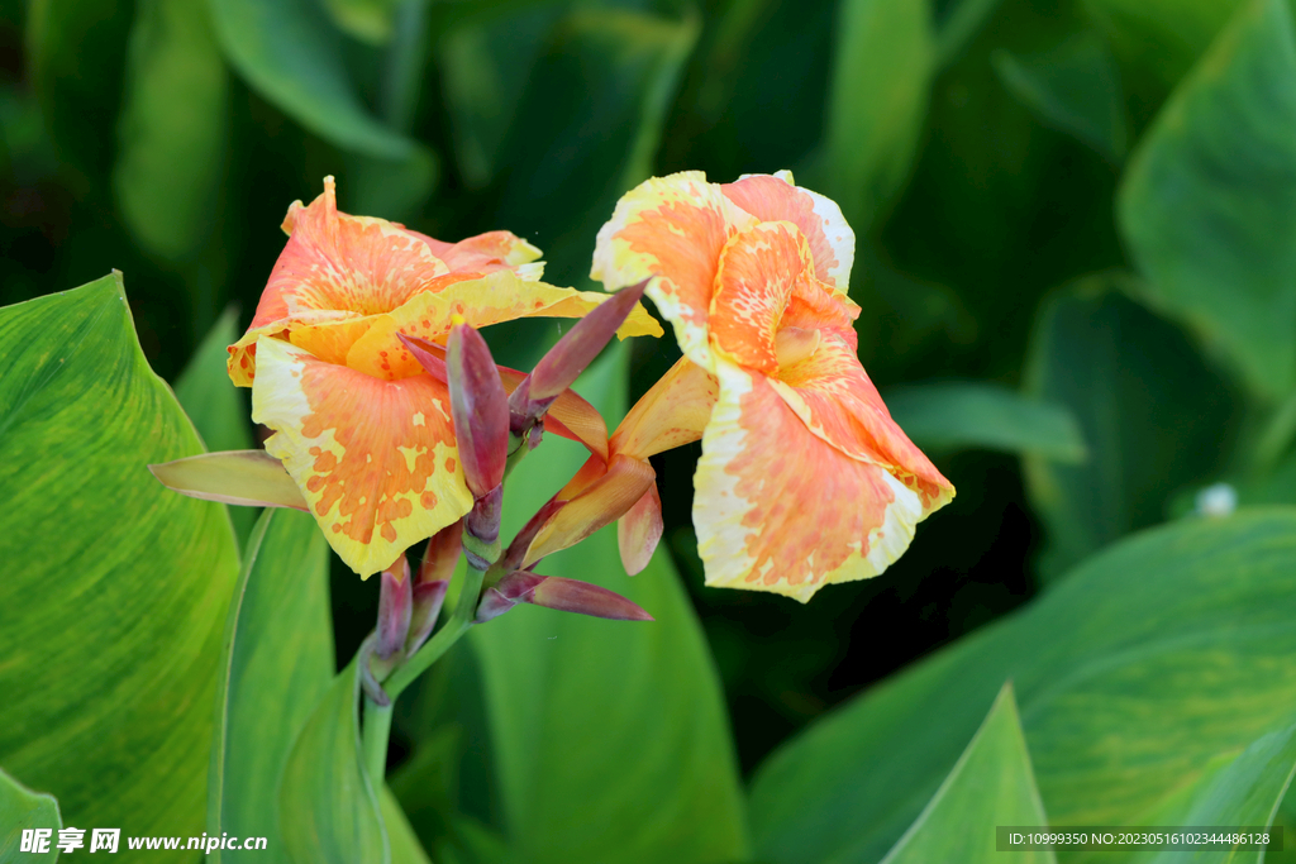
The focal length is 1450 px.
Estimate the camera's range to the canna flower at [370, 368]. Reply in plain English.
Its depth is about 12.4 inches.
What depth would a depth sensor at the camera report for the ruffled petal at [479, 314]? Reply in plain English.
Close to 12.3 inches.
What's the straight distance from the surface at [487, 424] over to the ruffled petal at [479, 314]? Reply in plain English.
My estimate is 1.2 inches.
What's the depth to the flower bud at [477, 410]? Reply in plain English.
Approximately 11.6 inches.
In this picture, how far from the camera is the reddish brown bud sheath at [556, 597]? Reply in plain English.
13.0 inches or so.
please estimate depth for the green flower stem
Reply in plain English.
14.0 inches from the camera.
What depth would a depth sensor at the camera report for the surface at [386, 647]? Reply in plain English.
13.6 inches, roughly.
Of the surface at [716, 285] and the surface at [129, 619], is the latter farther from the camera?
yes
